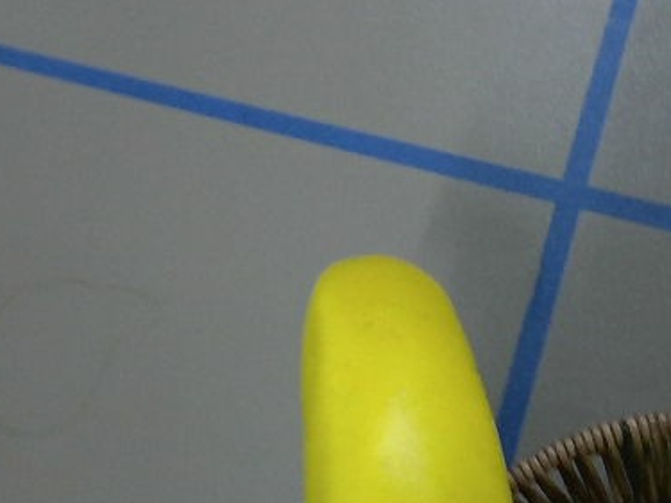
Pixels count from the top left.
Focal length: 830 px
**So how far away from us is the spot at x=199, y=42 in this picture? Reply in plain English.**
15.0 inches from the camera.

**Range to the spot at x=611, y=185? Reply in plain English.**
Approximately 12.7 inches.

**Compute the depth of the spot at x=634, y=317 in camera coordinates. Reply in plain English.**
Estimated at 12.2 inches.

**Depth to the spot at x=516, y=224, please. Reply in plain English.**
12.9 inches, roughly.

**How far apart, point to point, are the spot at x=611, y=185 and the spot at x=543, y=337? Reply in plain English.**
~2.6 inches

